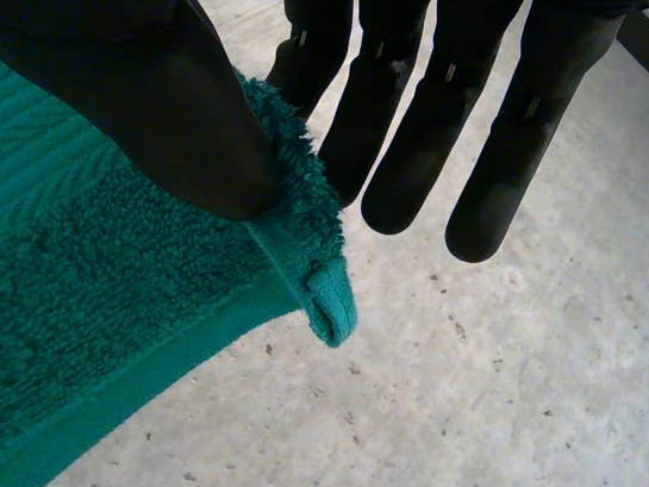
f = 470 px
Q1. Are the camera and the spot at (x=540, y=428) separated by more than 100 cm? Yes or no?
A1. no

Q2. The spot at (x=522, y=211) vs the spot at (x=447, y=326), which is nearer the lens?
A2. the spot at (x=447, y=326)

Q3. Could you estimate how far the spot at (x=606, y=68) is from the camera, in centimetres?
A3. about 108.1 cm

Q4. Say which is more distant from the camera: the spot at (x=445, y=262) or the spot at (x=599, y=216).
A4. the spot at (x=599, y=216)

